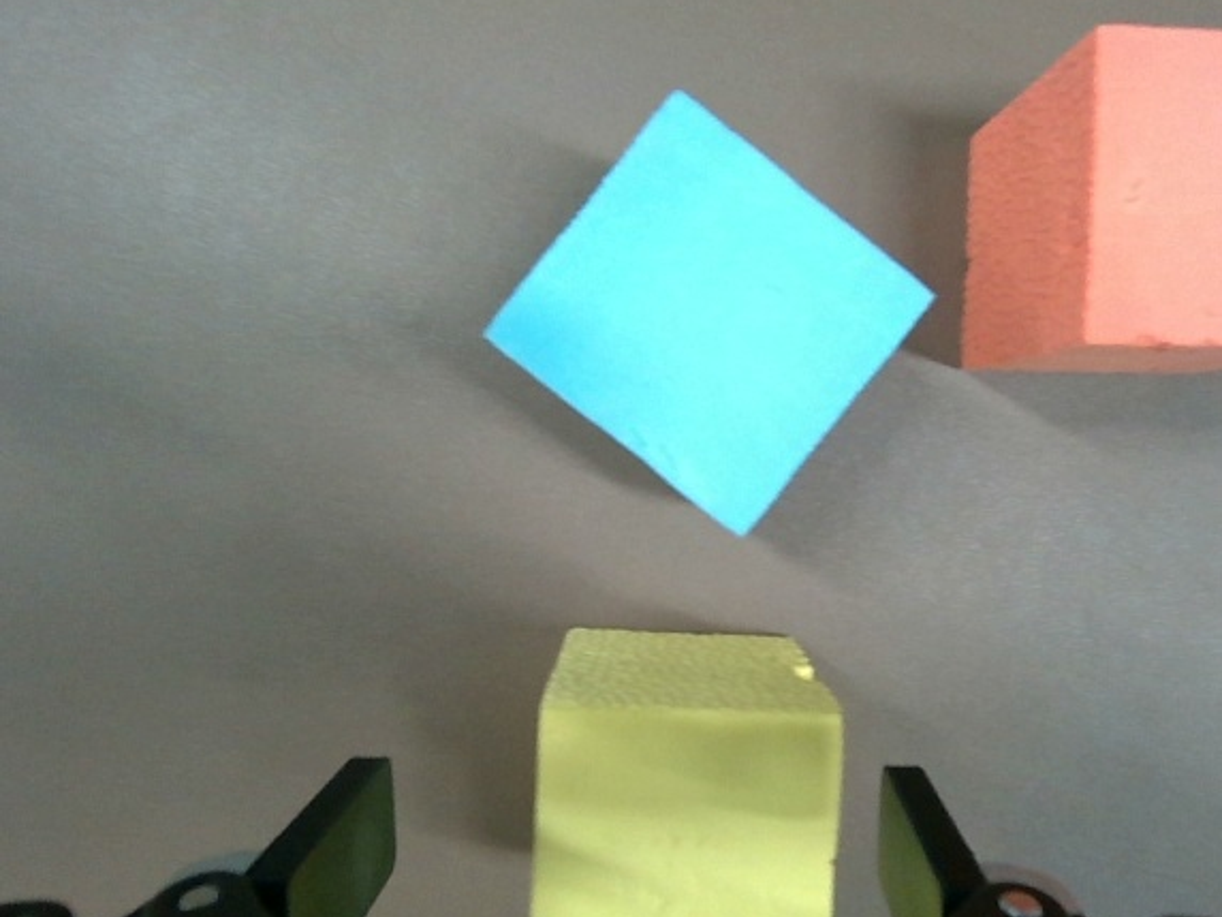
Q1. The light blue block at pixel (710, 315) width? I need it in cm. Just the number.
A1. 6.0

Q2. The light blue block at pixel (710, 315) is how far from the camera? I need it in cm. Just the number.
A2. 15.2

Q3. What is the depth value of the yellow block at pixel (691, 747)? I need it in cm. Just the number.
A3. 15.1

